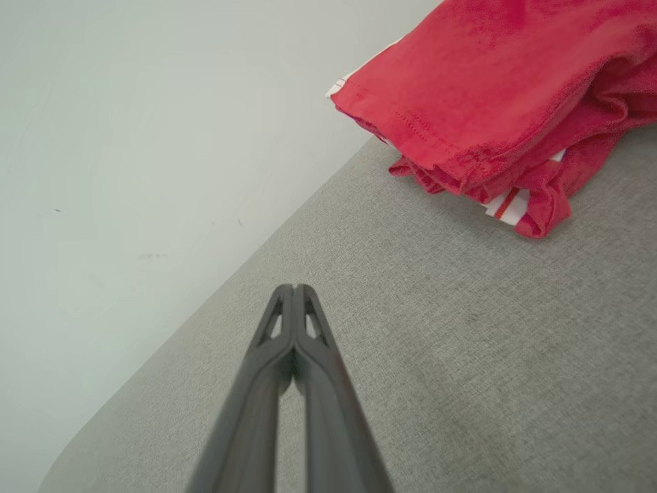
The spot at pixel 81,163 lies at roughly 52.6 centimeters from the camera.
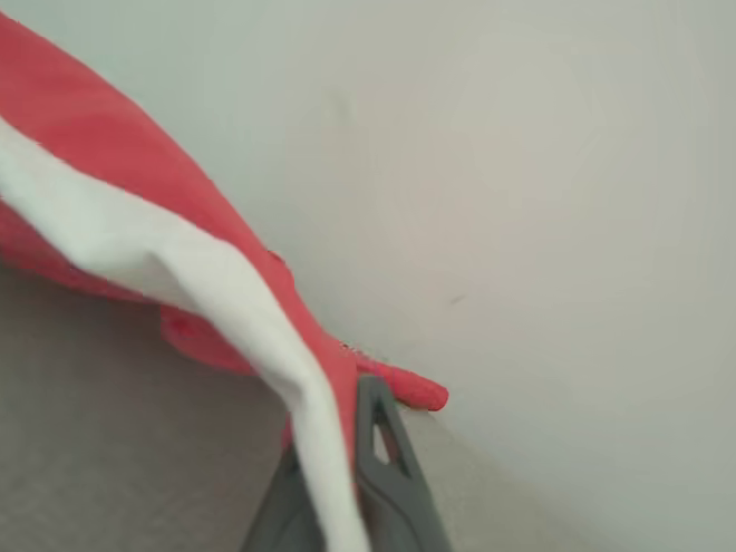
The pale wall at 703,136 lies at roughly 35.2 centimeters from the camera.
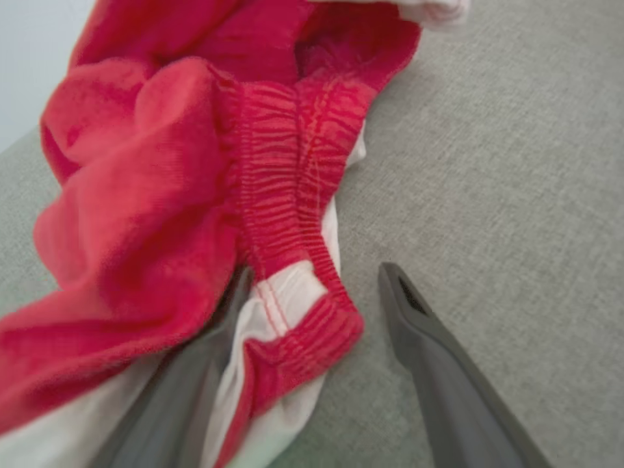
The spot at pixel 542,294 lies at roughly 9.7 centimeters from the camera.
